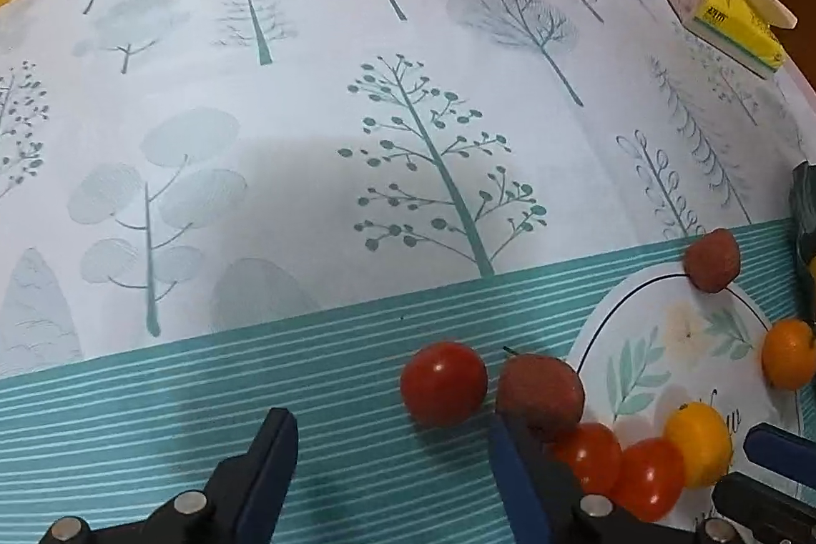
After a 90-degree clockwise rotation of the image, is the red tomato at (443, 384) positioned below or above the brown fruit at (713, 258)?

above

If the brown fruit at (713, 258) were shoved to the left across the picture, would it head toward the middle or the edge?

the middle

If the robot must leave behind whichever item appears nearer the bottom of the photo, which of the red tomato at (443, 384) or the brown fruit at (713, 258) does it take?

the brown fruit

